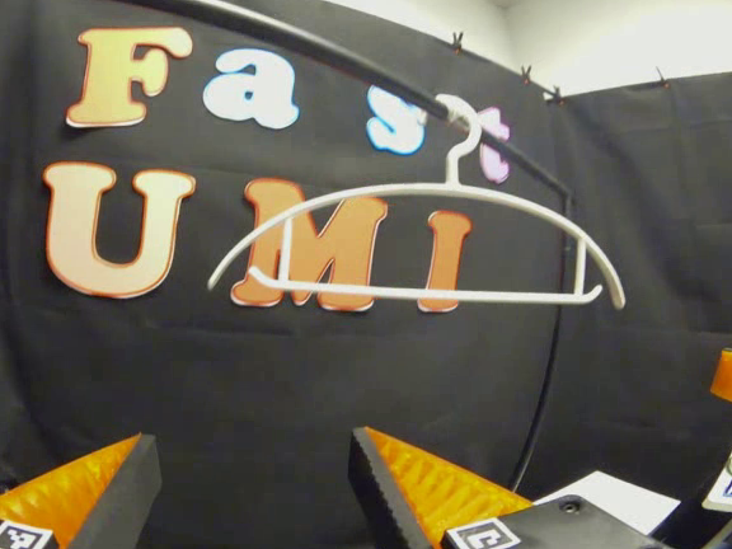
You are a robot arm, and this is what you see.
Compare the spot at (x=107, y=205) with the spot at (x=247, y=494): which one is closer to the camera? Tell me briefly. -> The spot at (x=107, y=205) is in front.
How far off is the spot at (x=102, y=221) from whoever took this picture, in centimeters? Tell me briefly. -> I'd say 68.8cm.
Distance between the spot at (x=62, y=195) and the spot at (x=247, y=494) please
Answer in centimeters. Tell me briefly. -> Around 95.4cm, point to point.
